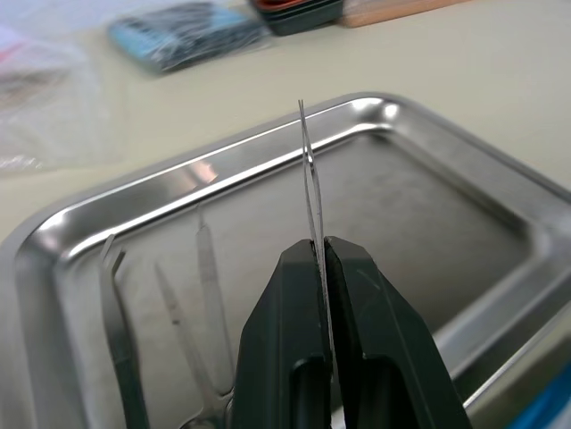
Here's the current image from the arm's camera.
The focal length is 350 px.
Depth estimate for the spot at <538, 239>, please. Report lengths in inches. 8.1 inches, roughly.
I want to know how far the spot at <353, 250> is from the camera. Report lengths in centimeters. 8.2 centimeters.
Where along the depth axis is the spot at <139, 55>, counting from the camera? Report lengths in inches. 14.9 inches.
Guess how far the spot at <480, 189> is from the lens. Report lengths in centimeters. 23.8 centimeters from the camera.
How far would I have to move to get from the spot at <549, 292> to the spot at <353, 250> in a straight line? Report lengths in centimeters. Best guess: 15.9 centimeters.
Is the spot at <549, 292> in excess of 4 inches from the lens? Yes
